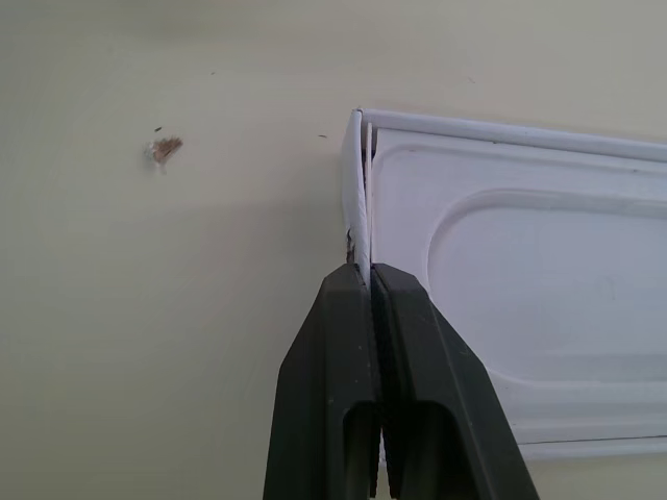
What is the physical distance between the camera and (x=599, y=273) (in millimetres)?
120

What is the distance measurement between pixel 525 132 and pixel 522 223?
2.7 cm

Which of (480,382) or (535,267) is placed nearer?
(480,382)

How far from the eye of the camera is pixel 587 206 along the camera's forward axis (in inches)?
4.94

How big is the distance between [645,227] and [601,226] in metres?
0.016

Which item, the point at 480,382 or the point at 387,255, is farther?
the point at 387,255

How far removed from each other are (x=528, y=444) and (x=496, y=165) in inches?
2.94

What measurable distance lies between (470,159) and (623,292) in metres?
0.060

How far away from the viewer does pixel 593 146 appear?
125mm

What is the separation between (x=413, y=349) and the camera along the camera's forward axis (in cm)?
6.3

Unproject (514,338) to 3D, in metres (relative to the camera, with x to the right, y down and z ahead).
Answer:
(0.050, 0.024, 0.109)

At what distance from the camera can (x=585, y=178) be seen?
0.407 feet

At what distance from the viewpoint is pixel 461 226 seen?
0.117 meters

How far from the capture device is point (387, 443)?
68 millimetres

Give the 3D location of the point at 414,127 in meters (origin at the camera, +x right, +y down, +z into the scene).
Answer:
(0.024, -0.034, 0.114)

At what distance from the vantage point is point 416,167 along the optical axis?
114mm

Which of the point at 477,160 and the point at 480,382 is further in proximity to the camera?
the point at 477,160

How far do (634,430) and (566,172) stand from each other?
72 millimetres

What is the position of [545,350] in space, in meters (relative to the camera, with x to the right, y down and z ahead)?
(0.058, 0.027, 0.108)

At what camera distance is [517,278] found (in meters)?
0.116
